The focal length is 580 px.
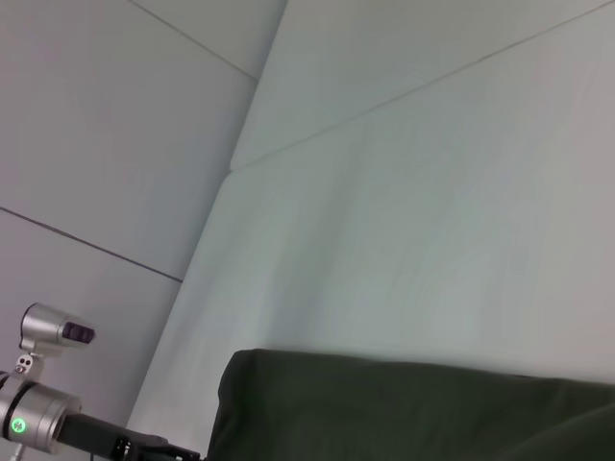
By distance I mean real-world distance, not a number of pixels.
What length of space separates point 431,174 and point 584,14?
16.7 cm

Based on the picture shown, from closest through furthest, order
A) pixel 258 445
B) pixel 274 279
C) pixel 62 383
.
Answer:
pixel 258 445 → pixel 274 279 → pixel 62 383

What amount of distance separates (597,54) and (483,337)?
0.715 ft

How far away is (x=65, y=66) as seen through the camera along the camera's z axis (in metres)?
0.912

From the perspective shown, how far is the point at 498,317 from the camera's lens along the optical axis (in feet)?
1.259

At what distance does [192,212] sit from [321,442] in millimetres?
620

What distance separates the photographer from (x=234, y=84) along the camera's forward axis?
3.493ft

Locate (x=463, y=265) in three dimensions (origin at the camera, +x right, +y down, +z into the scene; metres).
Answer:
(0.111, 0.024, 0.431)

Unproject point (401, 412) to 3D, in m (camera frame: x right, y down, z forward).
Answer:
(0.061, 0.125, 0.408)

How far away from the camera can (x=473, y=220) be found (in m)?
0.444

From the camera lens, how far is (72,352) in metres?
0.887

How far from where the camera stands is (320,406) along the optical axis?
0.476 m

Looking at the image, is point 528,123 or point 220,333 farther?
point 220,333

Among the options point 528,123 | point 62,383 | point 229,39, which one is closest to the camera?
point 528,123

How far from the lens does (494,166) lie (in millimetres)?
453

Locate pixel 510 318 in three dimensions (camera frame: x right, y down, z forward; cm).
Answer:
(12.7, 5.5, 37.6)

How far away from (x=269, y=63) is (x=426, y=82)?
525 mm

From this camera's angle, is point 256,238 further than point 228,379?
Yes

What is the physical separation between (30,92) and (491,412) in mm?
816

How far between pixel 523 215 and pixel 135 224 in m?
0.698

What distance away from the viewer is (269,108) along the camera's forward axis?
0.956 metres

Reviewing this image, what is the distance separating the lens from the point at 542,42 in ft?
1.546

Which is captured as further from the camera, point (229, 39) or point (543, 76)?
point (229, 39)
